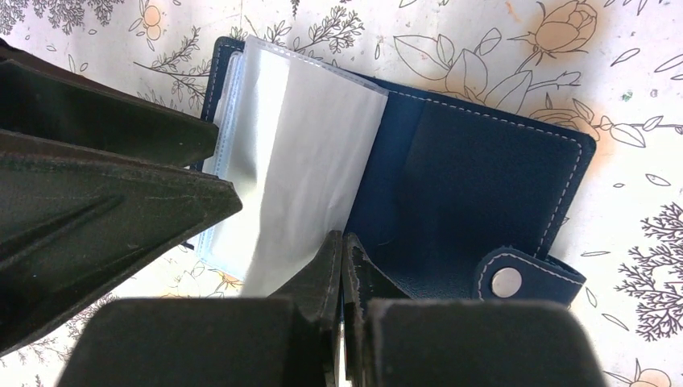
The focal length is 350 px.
Between point (538,268) and point (464,297), how far is it? Report lengths in centimeters.
=> 3.2cm
What's the depth of point (515,152) in this frame? Report lengths in centimeters.
=> 12.6cm
Calculate the distance from point (107,284) to point (345,40). Report lengths in centimeters.
=> 12.4cm
Does the camera see point (79,264) from a shorter distance than point (464,297)?
=> yep
What is the depth value of point (345,40)? Report lengths in centimeters.
=> 14.5cm
Let me know the depth of point (538,268). Report lengths in centimeters.
=> 11.7cm
I need to know: is point (107,284) over 5cm from the camera?
=> yep
Q: distance between point (515,152) and point (568,47)? Report lengths in centimeters.
=> 4.1cm
